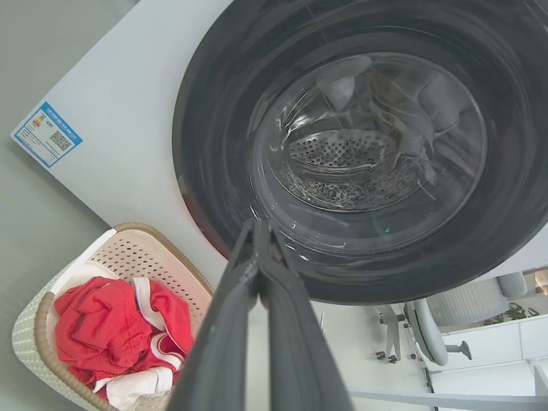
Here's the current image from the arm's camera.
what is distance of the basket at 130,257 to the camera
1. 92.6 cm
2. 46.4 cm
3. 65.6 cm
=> 2.
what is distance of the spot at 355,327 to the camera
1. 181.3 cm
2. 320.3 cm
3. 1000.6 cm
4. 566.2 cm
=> 1.
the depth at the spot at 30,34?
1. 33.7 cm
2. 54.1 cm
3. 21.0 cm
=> 2.
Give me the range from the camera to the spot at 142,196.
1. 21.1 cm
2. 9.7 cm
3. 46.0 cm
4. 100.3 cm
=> 3.
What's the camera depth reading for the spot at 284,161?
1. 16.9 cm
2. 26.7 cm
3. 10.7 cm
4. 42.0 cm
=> 4.
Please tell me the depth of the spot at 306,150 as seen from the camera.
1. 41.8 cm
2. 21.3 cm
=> 1.
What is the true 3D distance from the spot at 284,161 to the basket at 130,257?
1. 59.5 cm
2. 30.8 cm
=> 2.
